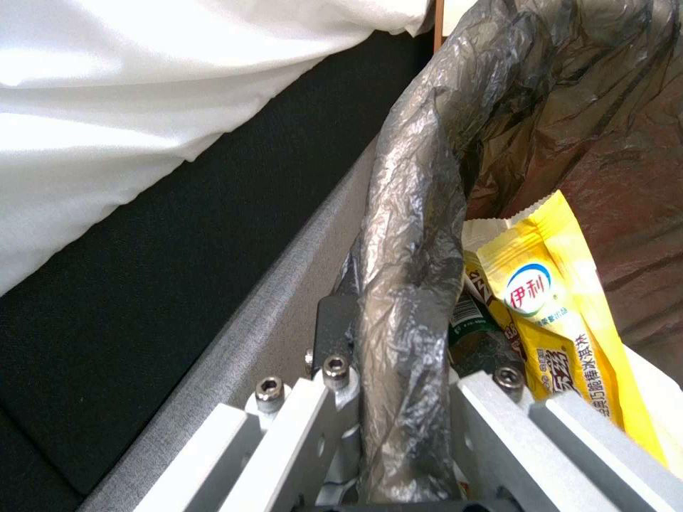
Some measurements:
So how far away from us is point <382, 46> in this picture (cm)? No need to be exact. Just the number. 58
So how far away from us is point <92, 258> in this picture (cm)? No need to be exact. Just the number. 26
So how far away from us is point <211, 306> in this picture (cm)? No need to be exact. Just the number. 41
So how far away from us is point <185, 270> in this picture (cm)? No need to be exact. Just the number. 35
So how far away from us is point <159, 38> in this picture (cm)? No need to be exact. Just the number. 25
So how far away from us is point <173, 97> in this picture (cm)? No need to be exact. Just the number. 28
